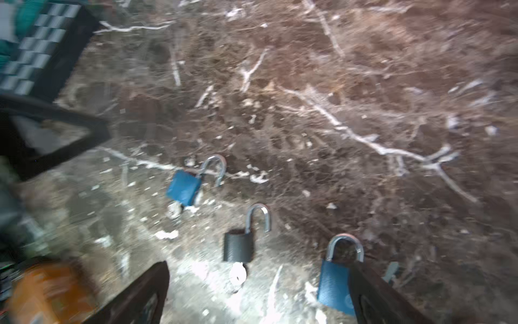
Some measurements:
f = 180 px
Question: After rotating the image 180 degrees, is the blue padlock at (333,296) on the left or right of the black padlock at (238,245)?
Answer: Left.

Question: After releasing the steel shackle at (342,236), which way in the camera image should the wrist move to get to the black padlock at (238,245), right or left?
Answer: Left.

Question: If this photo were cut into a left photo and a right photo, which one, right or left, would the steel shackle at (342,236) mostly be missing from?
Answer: Left.

